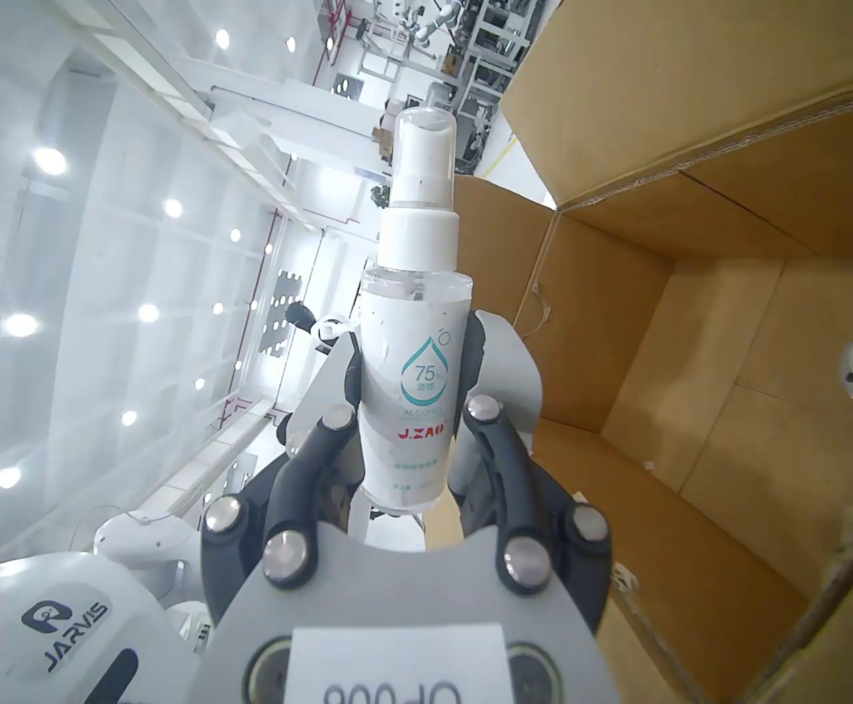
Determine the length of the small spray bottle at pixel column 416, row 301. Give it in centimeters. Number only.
14.7
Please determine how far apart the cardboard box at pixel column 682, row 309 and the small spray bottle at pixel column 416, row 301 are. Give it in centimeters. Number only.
36.1
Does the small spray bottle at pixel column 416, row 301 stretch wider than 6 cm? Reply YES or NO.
NO
